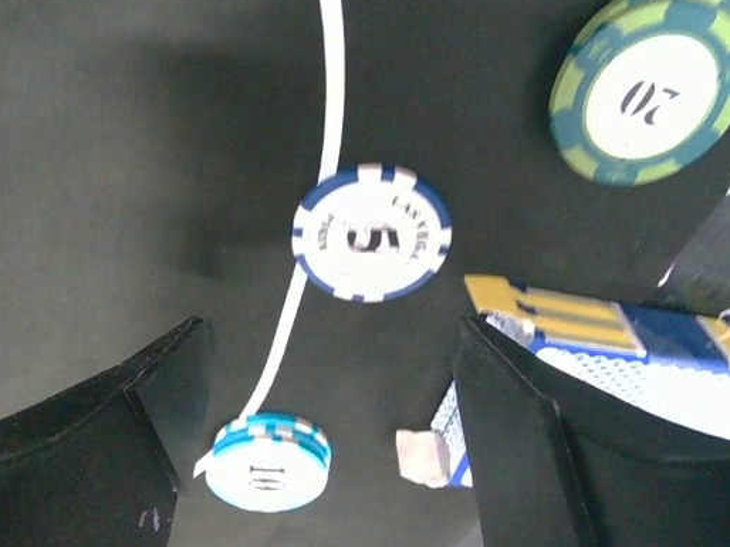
Operator: How far is the white-blue chip at (371, 220) in front of your fingers, counting only the direction they point?
Robot: 2.1 cm
Operator: How far must I translate sideways so my jaws align with the white-blue chip at (371, 220)?
Robot: right 1.0 cm
